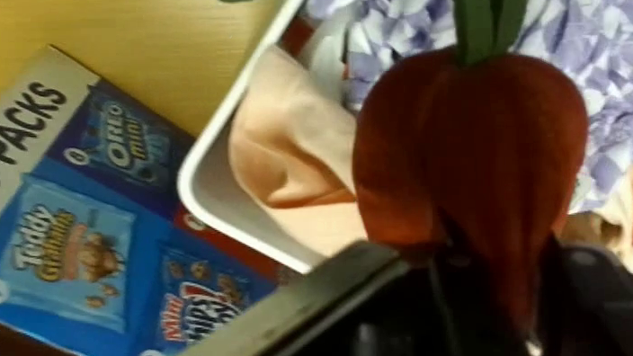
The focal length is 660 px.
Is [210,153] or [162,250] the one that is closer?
[210,153]

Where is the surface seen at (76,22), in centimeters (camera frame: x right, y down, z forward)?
(-16.3, -10.7, 46.8)

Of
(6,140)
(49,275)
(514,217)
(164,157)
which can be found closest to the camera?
(514,217)

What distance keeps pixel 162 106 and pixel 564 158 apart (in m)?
0.396

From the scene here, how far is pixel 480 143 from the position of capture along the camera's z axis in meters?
0.141

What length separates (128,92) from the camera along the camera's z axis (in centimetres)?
49.2

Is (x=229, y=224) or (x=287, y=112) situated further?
(x=229, y=224)

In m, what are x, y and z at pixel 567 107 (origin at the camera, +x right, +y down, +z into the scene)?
(0.057, -0.016, 0.145)

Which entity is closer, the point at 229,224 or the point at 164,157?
the point at 229,224

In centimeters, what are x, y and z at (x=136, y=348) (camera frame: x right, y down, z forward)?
(-8.9, 8.4, 33.8)

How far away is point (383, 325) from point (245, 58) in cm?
37.6

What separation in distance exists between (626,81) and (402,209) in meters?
0.214

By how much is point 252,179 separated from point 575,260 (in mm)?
209

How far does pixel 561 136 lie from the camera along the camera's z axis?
0.141 m

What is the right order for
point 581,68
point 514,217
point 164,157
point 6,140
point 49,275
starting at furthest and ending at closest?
1. point 164,157
2. point 6,140
3. point 49,275
4. point 581,68
5. point 514,217

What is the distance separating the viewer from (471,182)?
0.460 feet

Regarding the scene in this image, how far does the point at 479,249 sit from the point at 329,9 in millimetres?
195

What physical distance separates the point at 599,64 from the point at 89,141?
0.299 metres

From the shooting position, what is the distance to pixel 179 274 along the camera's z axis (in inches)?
15.19

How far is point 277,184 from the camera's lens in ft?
1.026

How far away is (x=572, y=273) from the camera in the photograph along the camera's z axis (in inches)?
4.69

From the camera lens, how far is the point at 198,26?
46.4 centimetres

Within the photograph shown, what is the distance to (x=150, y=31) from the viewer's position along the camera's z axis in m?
0.468
